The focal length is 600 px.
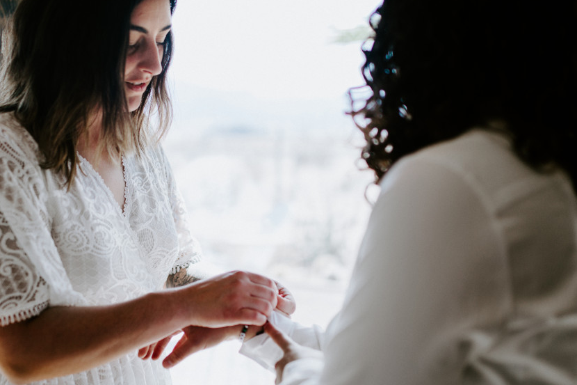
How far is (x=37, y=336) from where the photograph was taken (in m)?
0.92

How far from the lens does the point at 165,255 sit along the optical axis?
1258 mm

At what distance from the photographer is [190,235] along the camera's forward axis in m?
1.41

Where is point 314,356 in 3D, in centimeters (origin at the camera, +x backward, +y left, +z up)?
(-100, -4, -27)

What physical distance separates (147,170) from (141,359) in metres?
0.41

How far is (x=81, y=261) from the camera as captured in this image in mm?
1041

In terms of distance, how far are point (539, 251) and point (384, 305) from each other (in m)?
0.19

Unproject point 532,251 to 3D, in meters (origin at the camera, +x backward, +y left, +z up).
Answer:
(-0.72, -0.27, -0.07)

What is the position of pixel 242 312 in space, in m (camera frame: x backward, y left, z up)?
(-1.08, 0.08, -0.22)

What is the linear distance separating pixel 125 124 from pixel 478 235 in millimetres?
765

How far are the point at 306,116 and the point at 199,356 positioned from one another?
0.74 meters

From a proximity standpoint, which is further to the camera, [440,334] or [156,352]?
[156,352]

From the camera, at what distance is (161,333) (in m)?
1.03

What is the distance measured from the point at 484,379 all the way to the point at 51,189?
741 mm

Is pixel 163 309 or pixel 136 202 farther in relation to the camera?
pixel 136 202

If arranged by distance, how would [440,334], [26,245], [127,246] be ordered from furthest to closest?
1. [127,246]
2. [26,245]
3. [440,334]

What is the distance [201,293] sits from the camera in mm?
1071

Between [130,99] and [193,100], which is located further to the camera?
[193,100]

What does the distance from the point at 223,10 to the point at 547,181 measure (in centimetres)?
111

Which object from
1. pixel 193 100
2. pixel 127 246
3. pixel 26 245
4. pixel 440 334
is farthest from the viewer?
pixel 193 100

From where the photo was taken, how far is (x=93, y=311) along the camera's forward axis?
967mm

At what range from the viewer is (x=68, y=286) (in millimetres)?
967

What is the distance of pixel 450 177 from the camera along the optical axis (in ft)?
2.31
